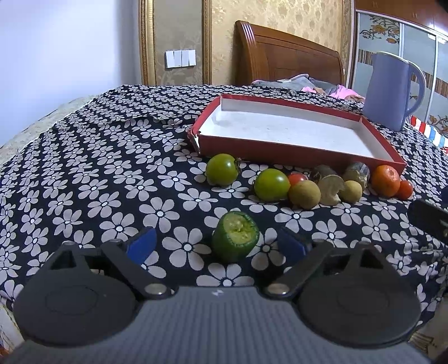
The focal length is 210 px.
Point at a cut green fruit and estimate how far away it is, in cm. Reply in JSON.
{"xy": [235, 237], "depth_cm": 13.4}
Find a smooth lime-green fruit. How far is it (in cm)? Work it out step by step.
Location: (271, 185)
Edge pixels: (255, 179), (288, 191)
Span in the image = sqrt((288 - 255)^2 + (191 - 179)^2) = 35 px
Actual span: about 3.3 cm
Depth = focal length * actual span / span in the image = 210 * 3.3 / 35 = 19.8 cm
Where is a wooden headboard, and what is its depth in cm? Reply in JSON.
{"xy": [271, 55], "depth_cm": 123.1}
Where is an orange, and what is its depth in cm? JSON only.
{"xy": [385, 180], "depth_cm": 20.2}
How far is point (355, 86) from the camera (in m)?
2.676
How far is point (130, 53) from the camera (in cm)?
82.6
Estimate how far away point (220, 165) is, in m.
0.214
